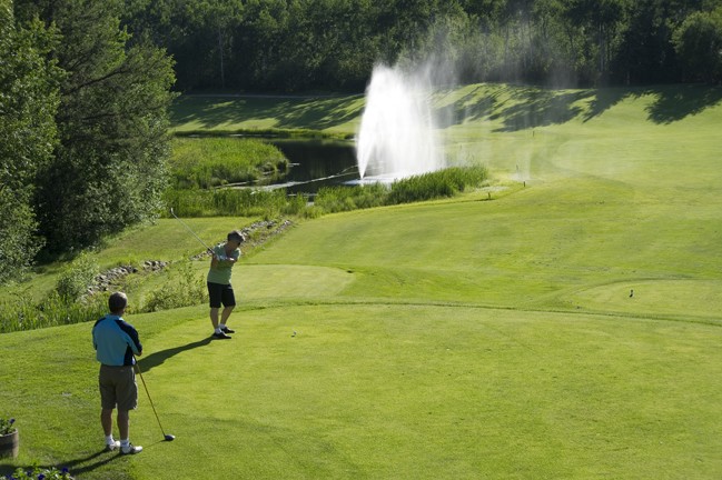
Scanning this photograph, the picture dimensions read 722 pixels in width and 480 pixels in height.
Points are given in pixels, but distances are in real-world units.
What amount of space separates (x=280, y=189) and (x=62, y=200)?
773 inches

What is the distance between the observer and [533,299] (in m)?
26.1

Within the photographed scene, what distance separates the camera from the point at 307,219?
49406mm

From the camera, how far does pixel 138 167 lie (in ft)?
171

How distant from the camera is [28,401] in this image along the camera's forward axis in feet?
46.4

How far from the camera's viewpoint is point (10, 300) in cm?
2970

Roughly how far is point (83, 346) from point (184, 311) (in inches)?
137

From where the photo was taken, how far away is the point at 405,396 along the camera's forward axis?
45.7 ft

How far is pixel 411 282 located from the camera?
28750mm

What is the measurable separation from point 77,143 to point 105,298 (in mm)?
20415

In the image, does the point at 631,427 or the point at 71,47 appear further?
the point at 71,47

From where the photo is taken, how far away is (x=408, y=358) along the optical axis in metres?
15.9

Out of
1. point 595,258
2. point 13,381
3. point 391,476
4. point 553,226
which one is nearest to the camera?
point 391,476

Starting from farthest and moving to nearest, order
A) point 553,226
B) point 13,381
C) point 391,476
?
1. point 553,226
2. point 13,381
3. point 391,476

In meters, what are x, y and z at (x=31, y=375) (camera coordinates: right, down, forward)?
(-5.33, 2.19, 15.34)

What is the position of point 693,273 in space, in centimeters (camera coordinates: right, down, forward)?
(1074, 110, 3061)

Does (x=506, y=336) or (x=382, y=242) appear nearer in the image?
(x=506, y=336)

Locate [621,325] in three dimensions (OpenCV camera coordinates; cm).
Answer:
(521, 170, 1898)

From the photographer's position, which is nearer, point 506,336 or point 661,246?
point 506,336

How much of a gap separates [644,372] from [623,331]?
332 centimetres

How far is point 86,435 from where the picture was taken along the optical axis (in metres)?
12.9

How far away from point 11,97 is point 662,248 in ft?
80.0

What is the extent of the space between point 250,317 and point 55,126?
22837 mm
